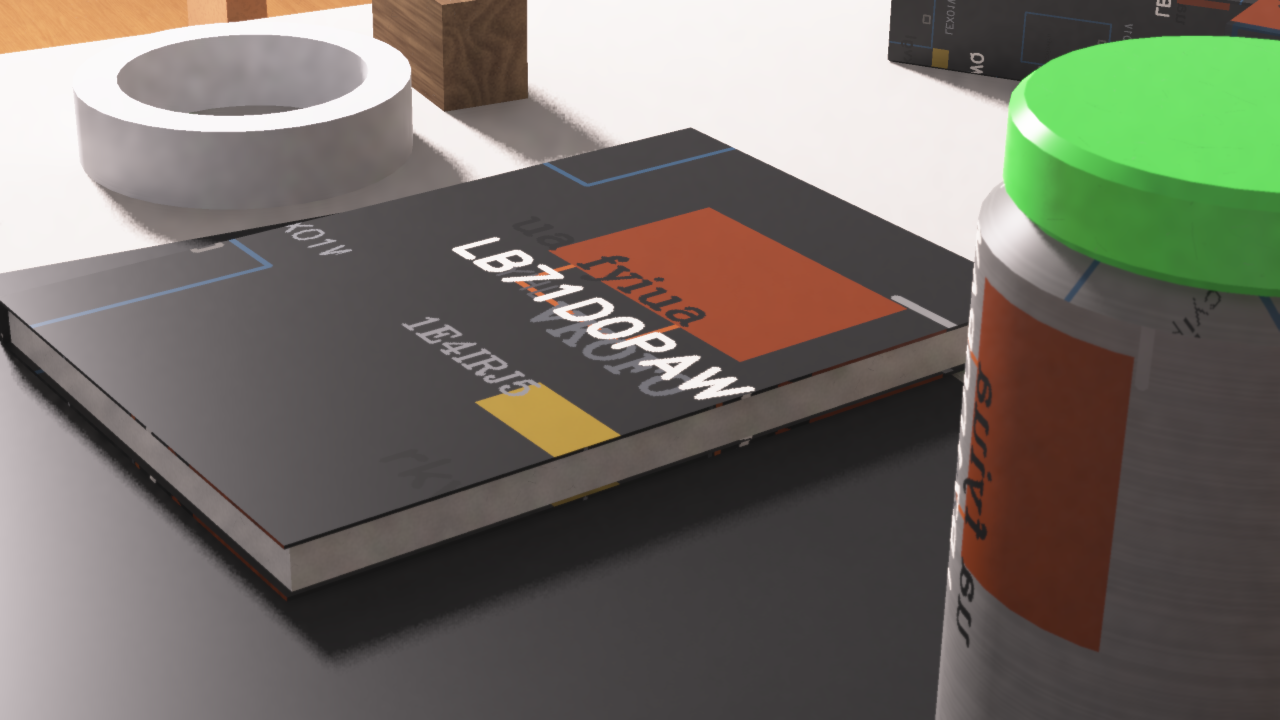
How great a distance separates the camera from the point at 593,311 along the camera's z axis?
0.587 m

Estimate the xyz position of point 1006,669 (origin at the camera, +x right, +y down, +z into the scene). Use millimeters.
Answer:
(56, 47, 357)

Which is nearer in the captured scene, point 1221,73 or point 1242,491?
point 1242,491

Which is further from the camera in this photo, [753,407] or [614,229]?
[614,229]

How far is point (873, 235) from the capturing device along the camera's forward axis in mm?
634

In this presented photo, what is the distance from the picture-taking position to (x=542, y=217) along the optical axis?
2.104 ft

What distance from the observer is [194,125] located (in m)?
0.676

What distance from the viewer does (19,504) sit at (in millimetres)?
522

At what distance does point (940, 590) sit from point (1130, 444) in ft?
0.568

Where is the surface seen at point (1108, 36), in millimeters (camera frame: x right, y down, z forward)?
(155, -107, 776)

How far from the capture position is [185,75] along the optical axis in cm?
74.9

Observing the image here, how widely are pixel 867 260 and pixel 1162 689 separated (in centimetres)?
28.8

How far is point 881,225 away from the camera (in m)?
0.640

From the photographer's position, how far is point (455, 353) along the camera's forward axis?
0.564 meters

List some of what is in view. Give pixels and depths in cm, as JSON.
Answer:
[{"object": "book", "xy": [490, 348], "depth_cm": 56.7}]

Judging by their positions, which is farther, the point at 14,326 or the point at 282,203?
the point at 282,203

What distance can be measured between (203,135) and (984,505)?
374mm

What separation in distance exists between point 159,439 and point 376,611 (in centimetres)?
7.3
